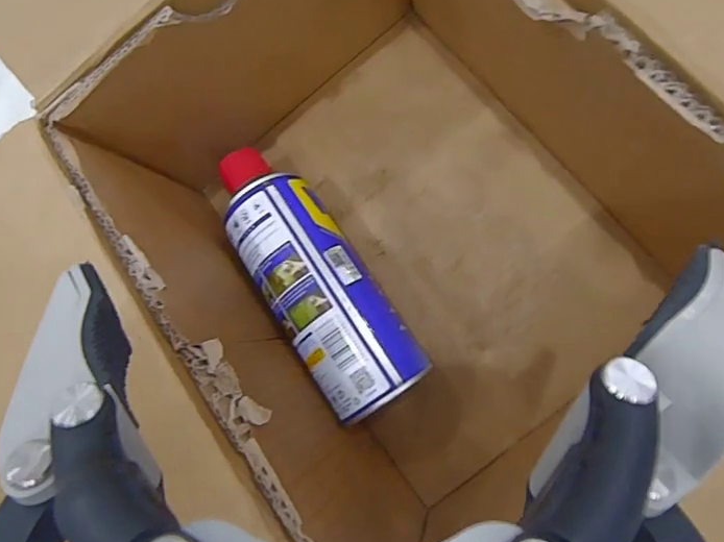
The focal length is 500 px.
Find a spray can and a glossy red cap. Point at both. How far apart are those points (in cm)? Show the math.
Spray can: pixel (352, 339), depth ≈ 28.6 cm
Glossy red cap: pixel (240, 167), depth ≈ 34.0 cm
Offset in the image plane ≈ 13.2 cm
Depth offset = 34.0 − 28.6 = 5.4 cm
Straight-line distance = √(offset in the image plane² + depth offset²) = √(13.2² + 5.4²) = 14.3 cm
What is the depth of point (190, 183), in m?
0.379
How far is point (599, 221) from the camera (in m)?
0.332
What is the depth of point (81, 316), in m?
0.100
